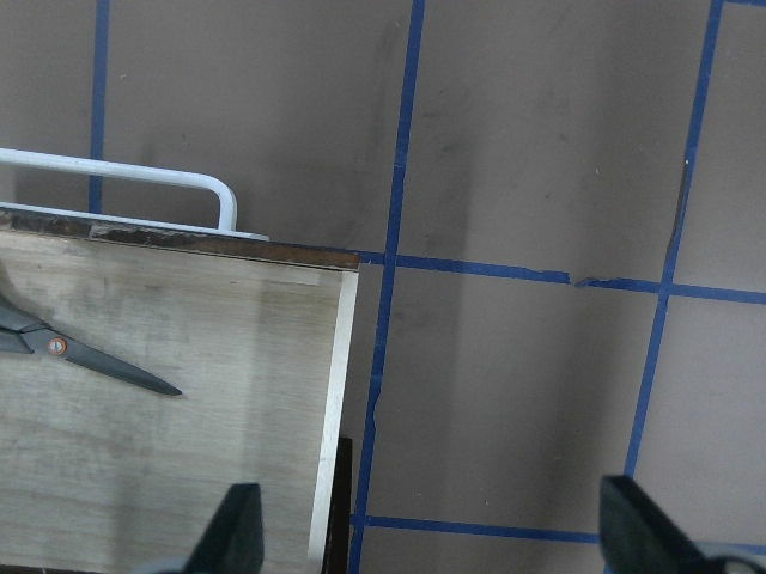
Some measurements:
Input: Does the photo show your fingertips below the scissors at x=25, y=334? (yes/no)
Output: Yes.
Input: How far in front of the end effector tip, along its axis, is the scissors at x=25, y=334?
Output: 181 millimetres more.
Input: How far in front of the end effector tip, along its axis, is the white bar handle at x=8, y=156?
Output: 156 millimetres more.
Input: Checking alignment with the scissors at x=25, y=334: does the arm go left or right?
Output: left
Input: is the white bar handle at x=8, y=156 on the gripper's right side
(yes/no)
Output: no
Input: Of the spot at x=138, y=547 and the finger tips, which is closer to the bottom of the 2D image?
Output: The spot at x=138, y=547 is closer to the bottom edge than the finger tips.
